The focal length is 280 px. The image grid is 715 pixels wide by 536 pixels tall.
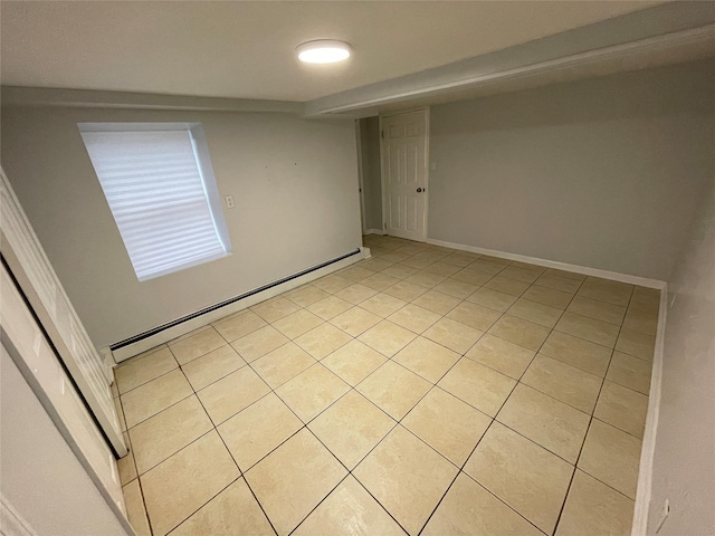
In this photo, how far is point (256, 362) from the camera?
228cm

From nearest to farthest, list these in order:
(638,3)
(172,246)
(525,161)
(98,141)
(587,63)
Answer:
(638,3), (587,63), (98,141), (172,246), (525,161)

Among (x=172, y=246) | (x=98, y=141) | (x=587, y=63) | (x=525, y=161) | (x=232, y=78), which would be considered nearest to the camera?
(x=587, y=63)

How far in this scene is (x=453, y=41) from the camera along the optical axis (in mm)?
1452

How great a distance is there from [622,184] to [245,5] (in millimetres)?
3648

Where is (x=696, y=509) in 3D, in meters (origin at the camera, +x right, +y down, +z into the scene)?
(0.98, 0.70, 0.81)

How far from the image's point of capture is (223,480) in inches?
57.6

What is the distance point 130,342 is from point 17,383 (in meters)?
1.93

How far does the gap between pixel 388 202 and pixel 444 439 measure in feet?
13.7

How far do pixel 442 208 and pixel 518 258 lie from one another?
1312 mm

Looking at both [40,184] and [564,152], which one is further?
[564,152]

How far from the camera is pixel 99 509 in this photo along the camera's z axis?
1.01 m

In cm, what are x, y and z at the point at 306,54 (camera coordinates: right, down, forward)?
(-25, -107, 140)

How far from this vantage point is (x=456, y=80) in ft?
6.10

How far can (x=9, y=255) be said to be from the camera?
3.79 feet

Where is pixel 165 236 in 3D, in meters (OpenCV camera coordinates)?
(-1.81, -0.30, 2.63)

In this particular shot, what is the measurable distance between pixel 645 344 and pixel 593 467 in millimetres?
1357

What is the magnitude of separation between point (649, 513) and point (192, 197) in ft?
12.0

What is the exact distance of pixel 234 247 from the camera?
9.71ft

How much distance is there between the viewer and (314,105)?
9.34 feet

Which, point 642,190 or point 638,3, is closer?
point 638,3

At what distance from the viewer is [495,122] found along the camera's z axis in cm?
352

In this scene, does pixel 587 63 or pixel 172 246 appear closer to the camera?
pixel 587 63
